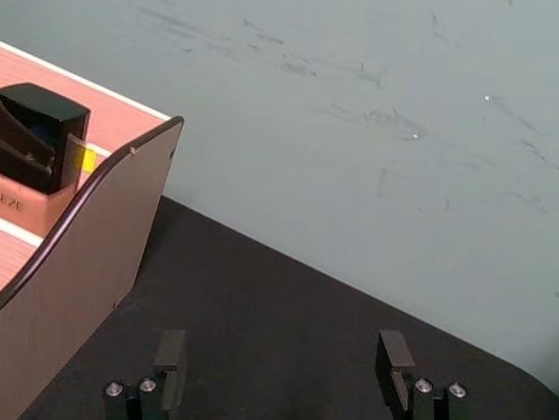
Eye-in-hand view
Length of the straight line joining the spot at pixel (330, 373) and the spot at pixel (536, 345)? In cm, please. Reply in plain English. The distance of the spot at pixel (330, 373) from the spot at pixel (536, 345) is about 23.9cm.
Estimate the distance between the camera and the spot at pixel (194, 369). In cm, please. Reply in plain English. In camera coordinates, the spot at pixel (194, 369) has a depth of 31.0cm.
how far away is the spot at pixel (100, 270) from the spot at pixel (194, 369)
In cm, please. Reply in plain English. As the crow flies, the spot at pixel (194, 369) to the spot at pixel (100, 270) is 9.5cm.
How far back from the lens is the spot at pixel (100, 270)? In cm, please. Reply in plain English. The distance from the camera to the spot at pixel (100, 270) is 26.2cm.
